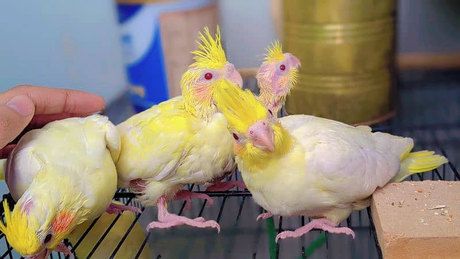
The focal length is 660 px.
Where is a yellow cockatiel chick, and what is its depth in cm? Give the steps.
Pixel: (314, 162)
Edges: (235, 144), (445, 162)
Size in the image = sqrt((445 - 235)^2 + (162 - 144)^2) = 211 px
True size ≈ 12.5 cm
Depth = focal length * true size / size in the image = 660 * 12.5 / 211 = 39.1 cm
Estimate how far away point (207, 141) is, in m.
0.428
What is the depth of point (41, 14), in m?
0.547
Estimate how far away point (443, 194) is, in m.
0.391
